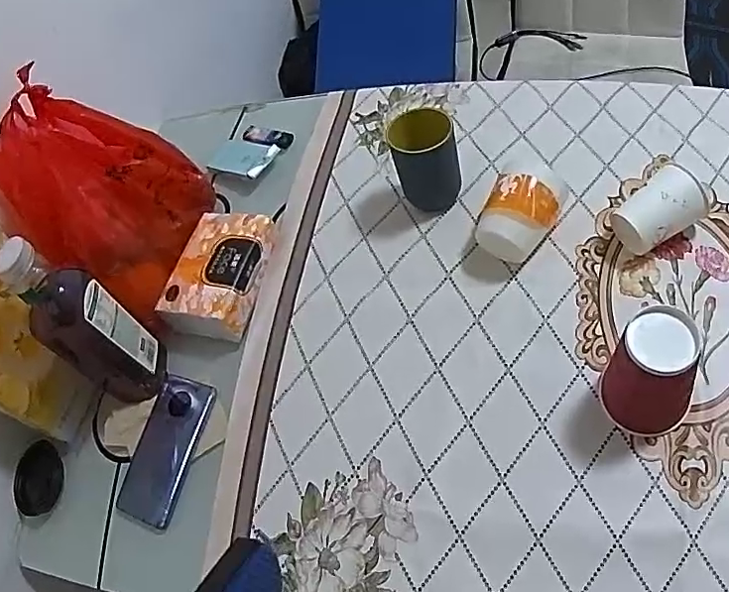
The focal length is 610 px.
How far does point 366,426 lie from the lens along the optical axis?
1.833 ft

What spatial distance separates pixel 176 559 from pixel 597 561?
0.396m

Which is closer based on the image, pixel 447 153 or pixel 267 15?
pixel 447 153

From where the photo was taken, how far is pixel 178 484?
0.576 m

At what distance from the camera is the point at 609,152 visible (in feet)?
2.167

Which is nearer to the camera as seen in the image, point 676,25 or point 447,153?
point 447,153

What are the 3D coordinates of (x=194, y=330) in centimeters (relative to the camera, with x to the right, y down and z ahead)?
(-18.9, 3.4, 65.6)

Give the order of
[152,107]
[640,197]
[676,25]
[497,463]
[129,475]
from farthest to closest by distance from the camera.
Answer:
[676,25] → [152,107] → [129,475] → [640,197] → [497,463]

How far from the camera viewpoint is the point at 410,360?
22.95 inches

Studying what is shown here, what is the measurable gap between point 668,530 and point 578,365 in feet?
0.569

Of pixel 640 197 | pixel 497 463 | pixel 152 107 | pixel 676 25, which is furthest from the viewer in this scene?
pixel 676 25

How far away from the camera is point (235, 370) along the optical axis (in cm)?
63.4

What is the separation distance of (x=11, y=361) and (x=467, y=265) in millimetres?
489

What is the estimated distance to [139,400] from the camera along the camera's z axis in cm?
63.8

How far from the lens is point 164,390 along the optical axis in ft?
2.089

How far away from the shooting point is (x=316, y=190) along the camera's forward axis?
0.741 meters

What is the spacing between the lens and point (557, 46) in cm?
124.8

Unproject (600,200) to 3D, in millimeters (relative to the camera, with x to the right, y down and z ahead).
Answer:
(253, -109, 626)

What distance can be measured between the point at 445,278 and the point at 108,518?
44.3cm

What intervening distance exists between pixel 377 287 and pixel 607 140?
1.070 feet

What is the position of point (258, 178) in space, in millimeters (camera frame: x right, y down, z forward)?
(-143, -153, 785)

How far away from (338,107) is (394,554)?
58.6 centimetres
